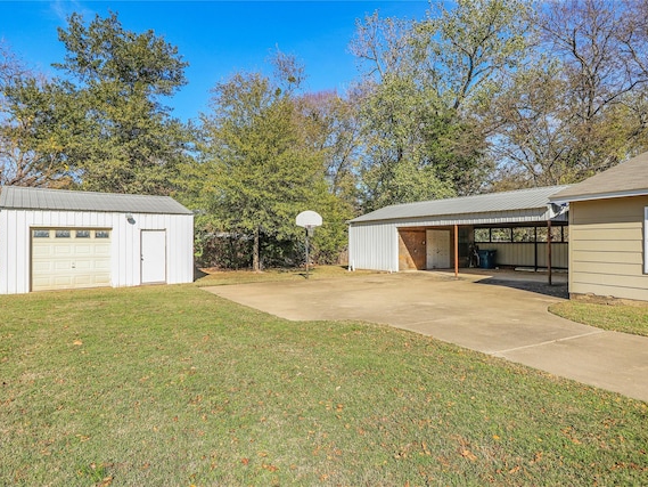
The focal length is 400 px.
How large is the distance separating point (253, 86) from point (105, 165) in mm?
8332

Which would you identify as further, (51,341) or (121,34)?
(121,34)

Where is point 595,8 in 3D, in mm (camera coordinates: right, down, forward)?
(13099, -11338, 19265)

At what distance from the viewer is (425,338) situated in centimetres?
560

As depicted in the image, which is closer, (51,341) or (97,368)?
(97,368)

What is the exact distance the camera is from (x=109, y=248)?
12413 millimetres

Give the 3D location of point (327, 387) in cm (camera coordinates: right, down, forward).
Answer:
(3, 134, 373)

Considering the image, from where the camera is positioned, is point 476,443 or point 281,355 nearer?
point 476,443

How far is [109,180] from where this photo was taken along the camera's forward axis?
63.9 ft

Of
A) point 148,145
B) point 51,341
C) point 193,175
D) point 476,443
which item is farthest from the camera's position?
point 148,145

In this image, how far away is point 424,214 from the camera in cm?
1518

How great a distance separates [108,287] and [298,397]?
10.6m

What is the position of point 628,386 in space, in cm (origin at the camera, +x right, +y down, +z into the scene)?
(285, 133, 374)

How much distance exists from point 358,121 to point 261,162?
12470 mm

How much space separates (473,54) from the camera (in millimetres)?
23150

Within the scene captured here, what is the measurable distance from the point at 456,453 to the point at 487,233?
20.8m

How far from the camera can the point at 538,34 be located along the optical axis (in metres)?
21.4

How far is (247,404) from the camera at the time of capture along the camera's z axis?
337 centimetres

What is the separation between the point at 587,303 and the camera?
8.42 meters

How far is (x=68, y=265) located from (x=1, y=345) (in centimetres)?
750

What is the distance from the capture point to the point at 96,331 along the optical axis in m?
5.98

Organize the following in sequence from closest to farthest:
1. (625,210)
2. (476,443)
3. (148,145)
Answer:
1. (476,443)
2. (625,210)
3. (148,145)

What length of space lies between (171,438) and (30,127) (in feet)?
68.8
